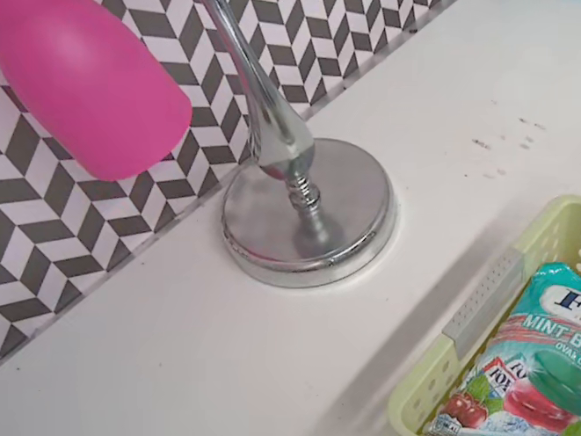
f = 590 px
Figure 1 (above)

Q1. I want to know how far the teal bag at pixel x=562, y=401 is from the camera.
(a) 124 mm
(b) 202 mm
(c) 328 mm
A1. c

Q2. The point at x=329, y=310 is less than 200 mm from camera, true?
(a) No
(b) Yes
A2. a

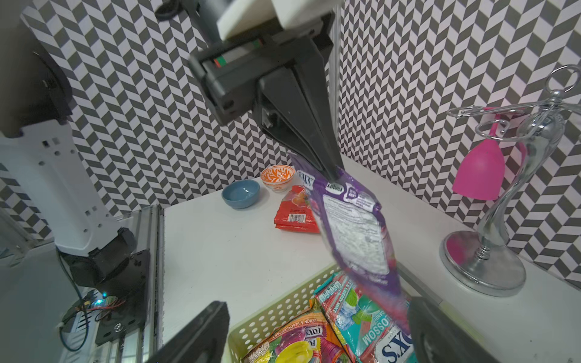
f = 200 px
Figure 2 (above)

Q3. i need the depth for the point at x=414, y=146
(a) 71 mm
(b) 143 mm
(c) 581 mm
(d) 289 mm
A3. c

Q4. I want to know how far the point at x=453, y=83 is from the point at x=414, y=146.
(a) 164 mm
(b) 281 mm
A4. a

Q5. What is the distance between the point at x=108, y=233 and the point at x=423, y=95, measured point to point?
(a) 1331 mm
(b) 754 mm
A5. b

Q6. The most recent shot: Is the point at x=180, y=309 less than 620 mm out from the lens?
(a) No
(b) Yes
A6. b

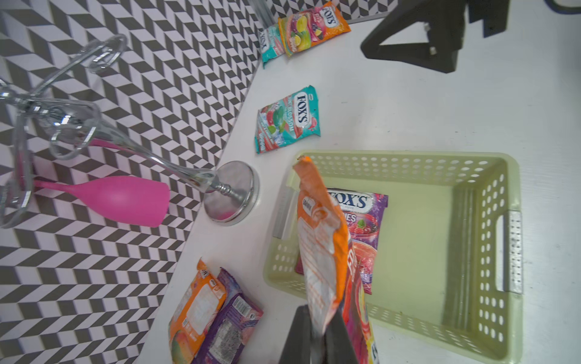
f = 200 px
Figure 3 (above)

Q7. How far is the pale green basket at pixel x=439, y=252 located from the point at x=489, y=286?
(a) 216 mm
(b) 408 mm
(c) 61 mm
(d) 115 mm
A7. c

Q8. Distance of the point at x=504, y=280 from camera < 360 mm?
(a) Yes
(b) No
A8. a

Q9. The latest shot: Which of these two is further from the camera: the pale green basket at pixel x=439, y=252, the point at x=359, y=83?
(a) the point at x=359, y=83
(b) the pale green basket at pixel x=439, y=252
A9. a

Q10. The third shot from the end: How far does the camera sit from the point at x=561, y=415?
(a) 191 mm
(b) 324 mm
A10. b

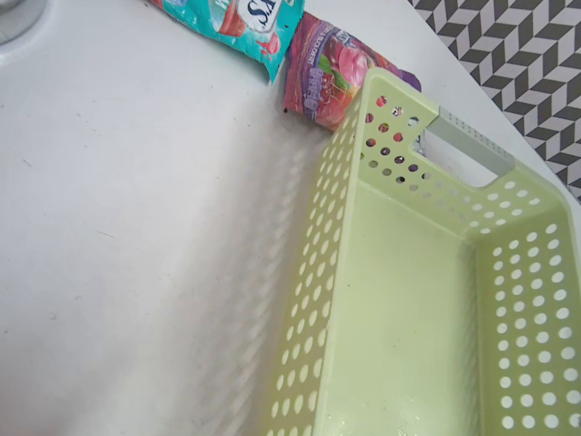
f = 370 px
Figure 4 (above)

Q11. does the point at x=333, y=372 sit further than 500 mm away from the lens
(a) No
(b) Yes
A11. a

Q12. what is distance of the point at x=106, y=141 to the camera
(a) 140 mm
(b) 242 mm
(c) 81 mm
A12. b

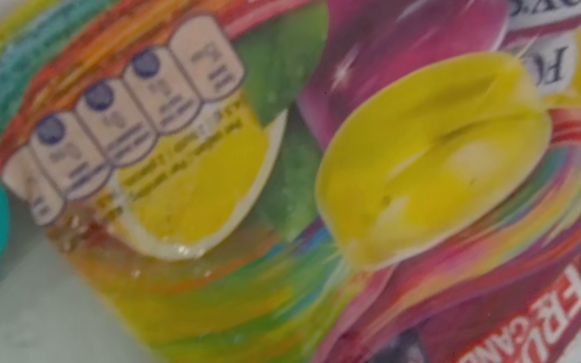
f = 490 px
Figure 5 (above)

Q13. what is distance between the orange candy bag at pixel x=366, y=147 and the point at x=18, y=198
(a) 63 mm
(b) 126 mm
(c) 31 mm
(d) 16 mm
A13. a

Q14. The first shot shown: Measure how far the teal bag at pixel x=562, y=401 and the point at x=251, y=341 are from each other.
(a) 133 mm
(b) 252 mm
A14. b

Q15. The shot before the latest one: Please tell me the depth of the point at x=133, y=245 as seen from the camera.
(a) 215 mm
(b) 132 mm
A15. a

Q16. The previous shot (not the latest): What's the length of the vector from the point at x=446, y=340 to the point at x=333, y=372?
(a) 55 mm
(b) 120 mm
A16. b

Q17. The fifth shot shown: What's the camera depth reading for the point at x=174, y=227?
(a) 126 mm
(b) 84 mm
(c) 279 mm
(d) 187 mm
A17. b

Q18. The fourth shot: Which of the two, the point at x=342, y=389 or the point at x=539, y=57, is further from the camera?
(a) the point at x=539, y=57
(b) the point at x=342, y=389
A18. a

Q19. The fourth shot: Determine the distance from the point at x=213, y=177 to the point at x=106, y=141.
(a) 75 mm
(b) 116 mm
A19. a

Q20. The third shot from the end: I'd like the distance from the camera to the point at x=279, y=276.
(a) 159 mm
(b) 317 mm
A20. b

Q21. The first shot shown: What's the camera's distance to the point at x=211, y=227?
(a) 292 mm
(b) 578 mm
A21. b

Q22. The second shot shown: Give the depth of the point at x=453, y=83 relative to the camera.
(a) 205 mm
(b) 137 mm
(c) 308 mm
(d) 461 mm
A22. d

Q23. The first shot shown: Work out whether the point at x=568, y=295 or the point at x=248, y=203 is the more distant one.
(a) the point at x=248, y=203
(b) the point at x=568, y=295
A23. a

